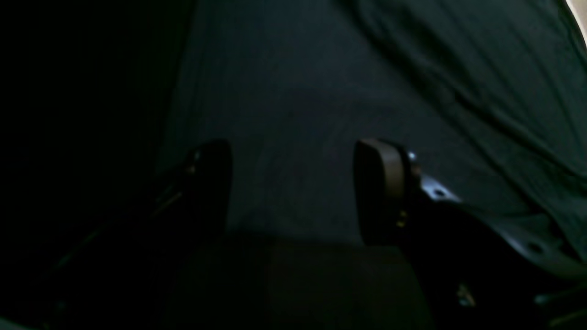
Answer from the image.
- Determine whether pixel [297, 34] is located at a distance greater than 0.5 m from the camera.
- no
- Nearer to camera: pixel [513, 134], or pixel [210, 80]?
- pixel [210, 80]
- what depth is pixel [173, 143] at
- 0.164 m
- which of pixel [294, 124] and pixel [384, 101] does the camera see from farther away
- pixel [384, 101]
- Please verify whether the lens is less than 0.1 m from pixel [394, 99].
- no
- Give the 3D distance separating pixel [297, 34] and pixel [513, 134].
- 0.287 m
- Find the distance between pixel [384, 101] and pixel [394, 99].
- 0.014 m
